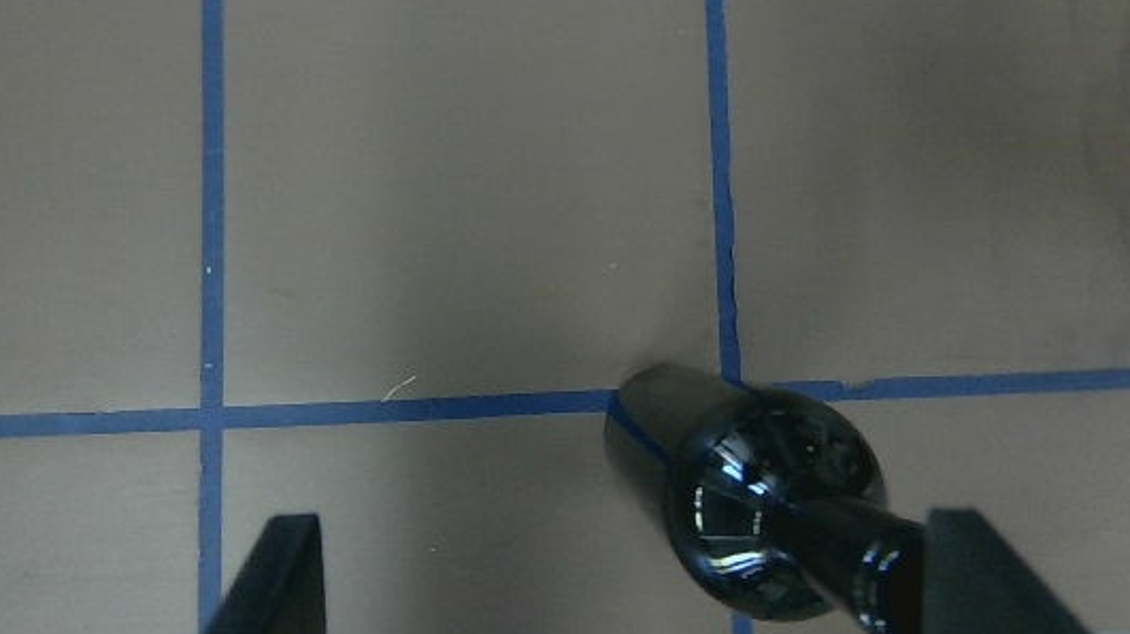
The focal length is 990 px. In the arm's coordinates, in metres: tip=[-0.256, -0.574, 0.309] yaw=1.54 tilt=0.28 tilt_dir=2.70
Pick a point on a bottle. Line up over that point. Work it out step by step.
Bottle: pixel (758, 484)
Spot straight below the gripper: (500, 400)
Error right in the picture ≈ 0.069 m
Error up in the picture ≈ -0.016 m
Picture right, in the arm's axes = (cos(yaw), sin(yaw)) = (cos(1.54), sin(1.54)) = (0.031, 1.000)
Picture up, in the arm's axes = (-sin(yaw), cos(yaw)) = (-1.000, 0.031)
Move = error right × picture right + error up × picture up = 0.069 × (0.031, 1.000) + (-0.016) × (-1.000, 0.031) = (0.018, 0.069) m
Goal = tip + move = (-0.256, -0.574) + (0.018, 0.069) = (-0.238, -0.505) m
Length of the move = √(0.018² + 0.069²) = 0.071 m
Already lined up (within 0.02 m)? 0.071 ≥ 0.02, so no
